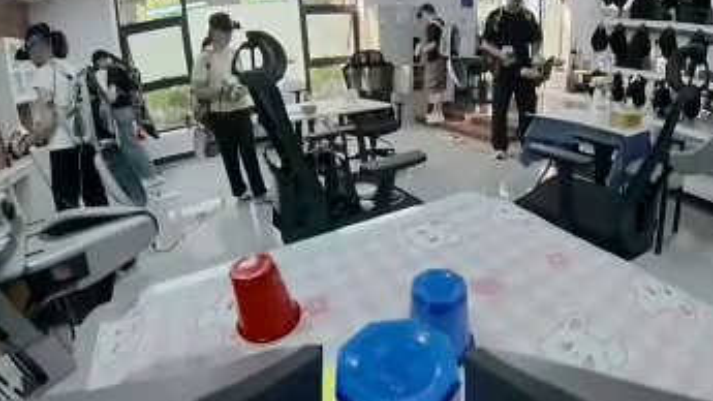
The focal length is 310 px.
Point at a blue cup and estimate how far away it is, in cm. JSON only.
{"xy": [437, 304], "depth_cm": 24.2}
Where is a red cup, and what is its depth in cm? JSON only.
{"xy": [267, 313], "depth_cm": 29.3}
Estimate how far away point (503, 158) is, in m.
3.28
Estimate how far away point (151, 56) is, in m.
3.44
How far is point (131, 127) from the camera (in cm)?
280.6
